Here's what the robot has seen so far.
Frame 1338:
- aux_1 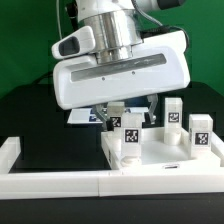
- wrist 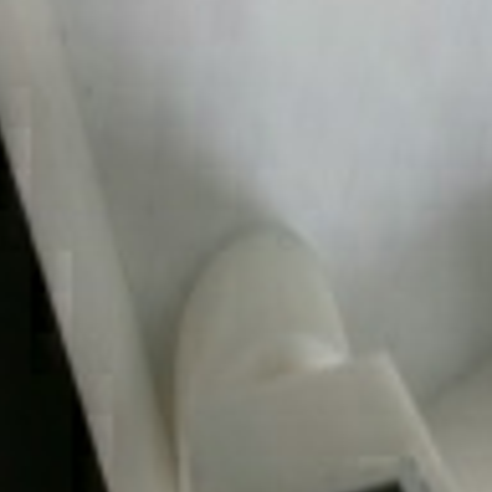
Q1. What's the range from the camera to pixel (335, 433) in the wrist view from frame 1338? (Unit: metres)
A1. 0.093 meters

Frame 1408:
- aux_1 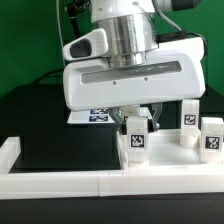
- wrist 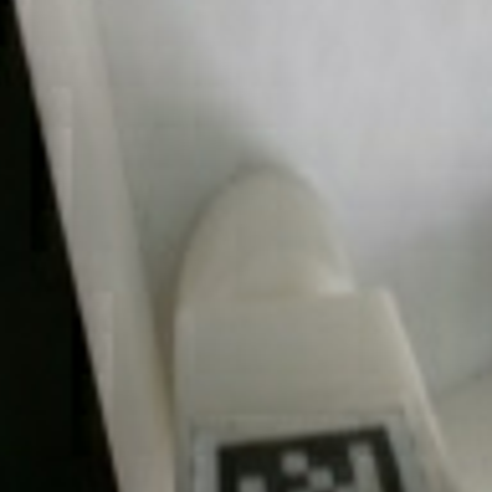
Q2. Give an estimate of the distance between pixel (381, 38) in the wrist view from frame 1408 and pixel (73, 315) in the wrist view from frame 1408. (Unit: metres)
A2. 0.062 meters

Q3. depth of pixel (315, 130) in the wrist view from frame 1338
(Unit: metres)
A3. 0.148 meters

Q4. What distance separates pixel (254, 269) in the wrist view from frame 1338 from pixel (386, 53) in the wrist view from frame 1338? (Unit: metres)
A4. 0.033 meters

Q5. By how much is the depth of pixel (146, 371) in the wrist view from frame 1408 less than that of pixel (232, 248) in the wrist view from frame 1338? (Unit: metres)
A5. 0.021 meters

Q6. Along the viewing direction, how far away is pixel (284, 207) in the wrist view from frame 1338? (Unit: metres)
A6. 0.151 meters

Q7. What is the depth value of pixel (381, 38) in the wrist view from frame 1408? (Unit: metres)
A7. 0.141 meters

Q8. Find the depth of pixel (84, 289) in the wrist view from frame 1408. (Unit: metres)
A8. 0.119 meters

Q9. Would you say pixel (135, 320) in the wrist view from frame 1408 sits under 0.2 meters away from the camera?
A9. yep

